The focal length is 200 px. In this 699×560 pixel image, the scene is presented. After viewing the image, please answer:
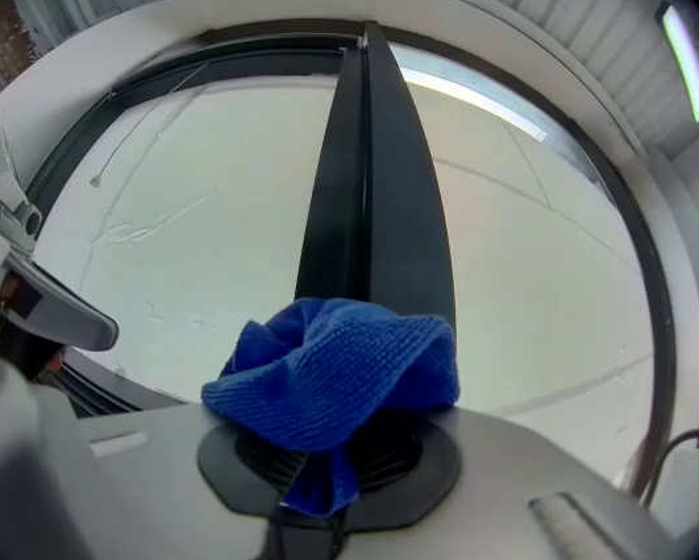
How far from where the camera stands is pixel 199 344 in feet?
0.58

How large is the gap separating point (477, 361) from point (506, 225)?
0.24 m

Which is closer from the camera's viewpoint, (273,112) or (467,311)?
(467,311)

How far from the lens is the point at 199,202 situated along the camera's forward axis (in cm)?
23.1

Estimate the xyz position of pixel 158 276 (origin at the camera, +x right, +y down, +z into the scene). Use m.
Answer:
(-0.243, -0.007, 0.191)

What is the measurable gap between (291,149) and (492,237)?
0.35 metres

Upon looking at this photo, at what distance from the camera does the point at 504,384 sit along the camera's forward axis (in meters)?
0.21

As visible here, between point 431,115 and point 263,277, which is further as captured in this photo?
point 431,115

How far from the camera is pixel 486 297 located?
24.5 centimetres

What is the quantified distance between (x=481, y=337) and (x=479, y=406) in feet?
0.28

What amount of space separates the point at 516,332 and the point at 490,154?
388 millimetres

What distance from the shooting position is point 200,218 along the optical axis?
8.82 inches

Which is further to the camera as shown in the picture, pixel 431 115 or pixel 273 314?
pixel 431 115

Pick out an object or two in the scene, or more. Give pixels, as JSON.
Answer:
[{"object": "bunched blue cloth", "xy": [336, 373]}]

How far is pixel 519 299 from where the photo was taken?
0.25 m

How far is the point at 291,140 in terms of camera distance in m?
0.29

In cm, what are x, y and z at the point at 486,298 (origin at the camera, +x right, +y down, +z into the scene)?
(18.7, 2.4, 24.5)

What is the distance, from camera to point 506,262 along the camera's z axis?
0.884 feet
